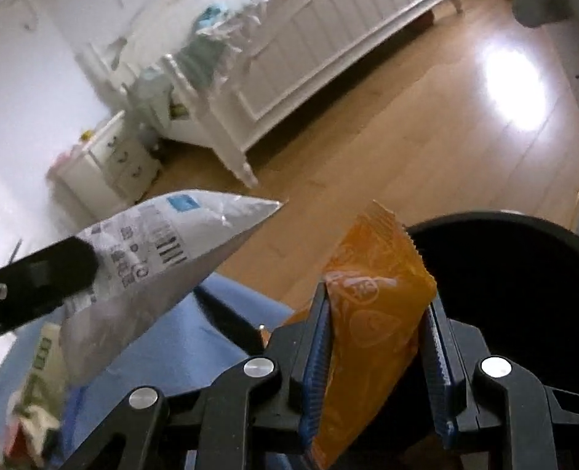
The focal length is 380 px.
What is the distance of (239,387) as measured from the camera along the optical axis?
0.079 meters

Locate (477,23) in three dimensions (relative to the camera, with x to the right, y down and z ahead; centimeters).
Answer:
(105.1, -124.5, 177.7)

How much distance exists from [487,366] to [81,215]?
10.142 feet

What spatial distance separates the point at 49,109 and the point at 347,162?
8.500ft

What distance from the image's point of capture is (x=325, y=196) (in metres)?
1.337

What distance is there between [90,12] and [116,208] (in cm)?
186.4

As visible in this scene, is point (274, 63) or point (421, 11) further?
point (421, 11)

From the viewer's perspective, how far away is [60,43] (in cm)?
262.9

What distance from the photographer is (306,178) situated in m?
1.499

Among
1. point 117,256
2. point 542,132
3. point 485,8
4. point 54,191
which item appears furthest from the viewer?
point 54,191

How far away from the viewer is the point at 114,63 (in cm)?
296.5

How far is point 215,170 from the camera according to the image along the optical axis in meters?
2.148

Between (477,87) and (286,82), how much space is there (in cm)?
86.0

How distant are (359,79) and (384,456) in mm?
1974

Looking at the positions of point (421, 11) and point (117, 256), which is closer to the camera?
point (117, 256)

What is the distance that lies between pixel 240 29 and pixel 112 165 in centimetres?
156.7

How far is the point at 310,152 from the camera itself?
1.641m

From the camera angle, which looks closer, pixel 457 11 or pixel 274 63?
pixel 274 63

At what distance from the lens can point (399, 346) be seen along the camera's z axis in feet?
0.337

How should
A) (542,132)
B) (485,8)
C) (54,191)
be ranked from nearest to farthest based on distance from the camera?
(542,132)
(485,8)
(54,191)

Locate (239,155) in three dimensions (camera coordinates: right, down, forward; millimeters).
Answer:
(-226, -338, 1635)

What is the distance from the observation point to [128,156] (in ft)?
8.737

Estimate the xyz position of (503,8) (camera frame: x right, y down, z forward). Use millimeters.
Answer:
(1238, -1383, 1748)
